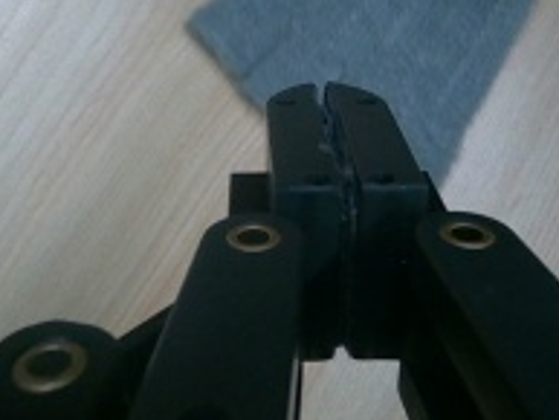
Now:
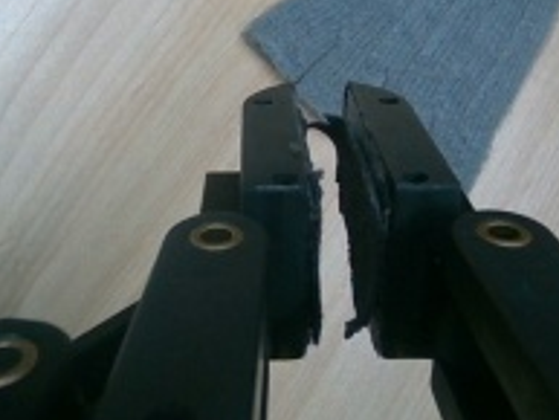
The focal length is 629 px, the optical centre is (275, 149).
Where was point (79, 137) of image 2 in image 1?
[12, 177]
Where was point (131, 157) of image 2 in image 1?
[71, 197]
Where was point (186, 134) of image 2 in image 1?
[132, 167]
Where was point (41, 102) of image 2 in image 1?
out of view
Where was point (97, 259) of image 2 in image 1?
[35, 312]
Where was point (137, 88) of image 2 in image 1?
[75, 118]
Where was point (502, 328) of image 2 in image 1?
on the gripper
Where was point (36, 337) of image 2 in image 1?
on the gripper
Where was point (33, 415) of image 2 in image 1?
on the gripper
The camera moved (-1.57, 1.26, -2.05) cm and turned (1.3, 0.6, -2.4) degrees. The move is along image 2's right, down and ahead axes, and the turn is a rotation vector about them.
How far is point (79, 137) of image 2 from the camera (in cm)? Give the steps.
Match in image 1: (12, 177)
Lens distortion: small
Without the rotation = (12, 177) rotated by (-1.3, -0.6, 2.4) degrees = (3, 180)
Shift in x = 3 - 79 = -76 px
Pixels from centre = 3 - 275 = -272 px
Depth = (focal length × move right - pixels from centre × move ahead) / shift = (629 × (-1.57) - (-272) × (-2.05)) / (-76) = (-987.53 - 557.6) / (-76) = -1545.13 / (-76) = 20.3 cm
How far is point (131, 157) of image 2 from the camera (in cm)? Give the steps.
Match in image 1: (71, 197)
Lens distortion: small
Without the rotation = (71, 197) rotated by (-1.3, -0.6, 2.4) degrees = (61, 203)
Shift in x = 61 - 131 = -70 px
Pixels from centre = 61 - 275 = -214 px
Depth = (focal length × move right - pixels from centre × move ahead) / shift = (629 × (-1.57) - (-214) × (-2.05)) / (-70) = (-987.53 - 438.7) / (-70) = -1426.23 / (-70) = 20.4 cm
